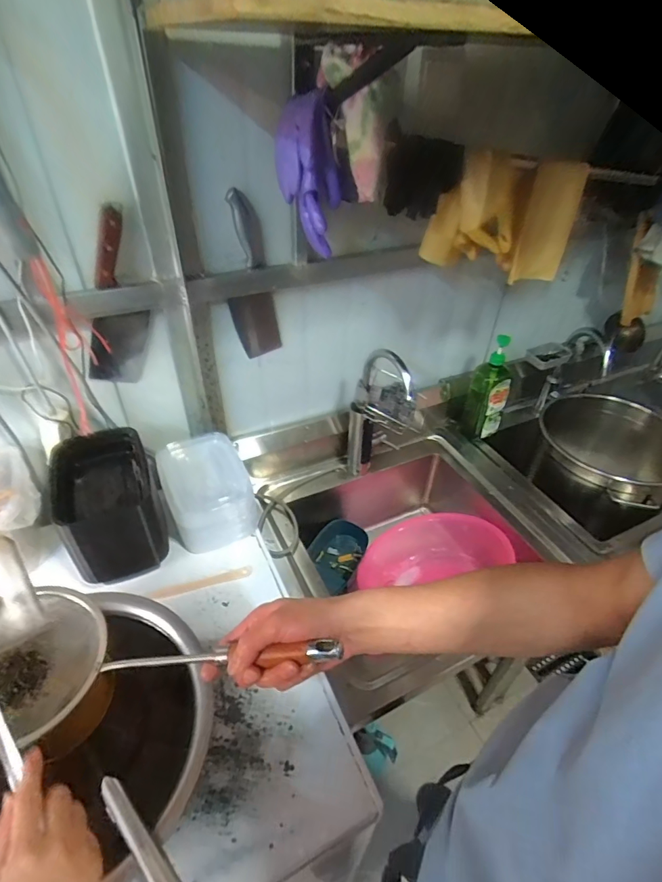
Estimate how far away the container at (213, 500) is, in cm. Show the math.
Edge pixels: (191, 438), (226, 546)
Real size: about 21.5 cm
Apparent size = sqrt((226 - 191)^2 + (546 - 438)^2) = 114 px
Focal length: about 450 px
Depth = focal length * real size / apparent size = 450 * 21.5 / 114 = 84.9 cm
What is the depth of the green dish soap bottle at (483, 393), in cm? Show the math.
Edge pixels: (504, 335), (475, 439)
Real size: about 27.7 cm
Apparent size = sqrt((504 - 475)^2 + (439 - 335)^2) = 108 px
Depth = focal length * real size / apparent size = 450 * 27.7 / 108 = 115.4 cm
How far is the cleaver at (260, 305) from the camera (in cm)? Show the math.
Edge pixels: (231, 187), (261, 355)
Real size: about 30.4 cm
Apparent size = sqrt((261 - 231)^2 + (355 - 187)^2) = 171 px
Depth = focal length * real size / apparent size = 450 * 30.4 / 171 = 80.0 cm
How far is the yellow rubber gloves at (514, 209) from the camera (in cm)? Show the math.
Edge pixels: (438, 200), (571, 234)
Real size: about 22.5 cm
Apparent size = sqrt((571 - 438)^2 + (234 - 200)^2) = 137 px
Depth = focal length * real size / apparent size = 450 * 22.5 / 137 = 73.9 cm
